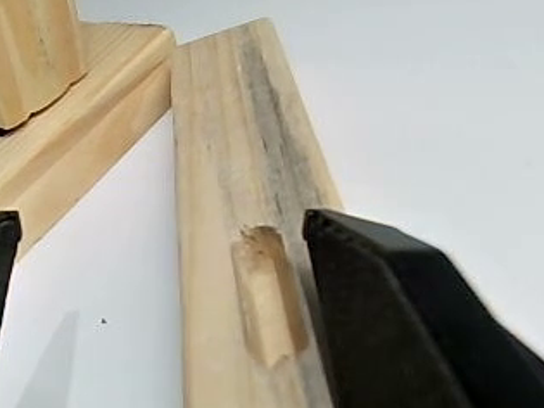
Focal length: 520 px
What's the camera depth reading for the spot at pixel (196, 263)?
5 in

Based on this photo, what's the distance between the spot at pixel (133, 151) and the spot at pixel (196, 263)?
3 in

Let me know the depth of the spot at pixel (253, 166).
6 in

Which is farther from the spot the photo was taken from, the spot at pixel (258, 384) or the spot at pixel (152, 343)?
the spot at pixel (152, 343)

Depth reading at the spot at pixel (227, 395)?
4 in

